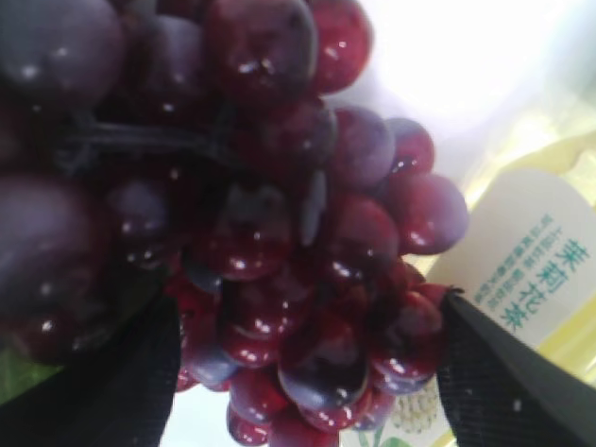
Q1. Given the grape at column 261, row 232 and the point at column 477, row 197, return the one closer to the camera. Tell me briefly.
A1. The grape at column 261, row 232 sits closer.

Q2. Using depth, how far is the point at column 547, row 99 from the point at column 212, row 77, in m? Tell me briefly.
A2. Roughly 0.109 m.

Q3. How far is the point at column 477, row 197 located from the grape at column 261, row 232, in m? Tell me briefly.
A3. About 0.093 m, straight-line.

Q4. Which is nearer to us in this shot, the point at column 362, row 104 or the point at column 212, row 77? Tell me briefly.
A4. Looks like the point at column 212, row 77.

